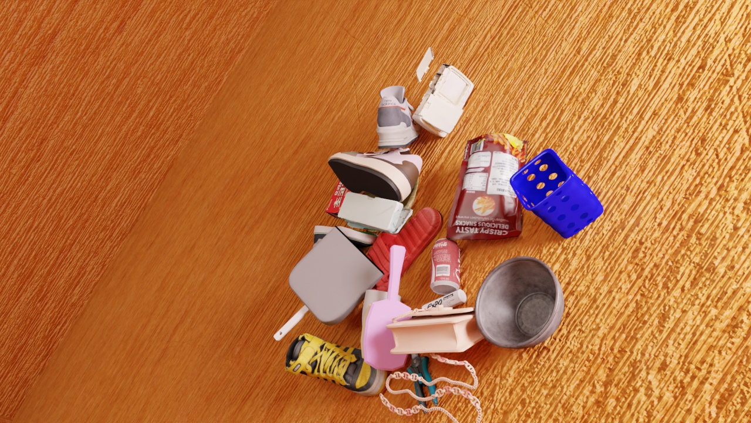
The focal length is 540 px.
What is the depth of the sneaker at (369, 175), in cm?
123.8
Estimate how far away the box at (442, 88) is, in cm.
116.3
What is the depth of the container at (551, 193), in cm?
85.1
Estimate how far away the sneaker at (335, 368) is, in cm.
106.8
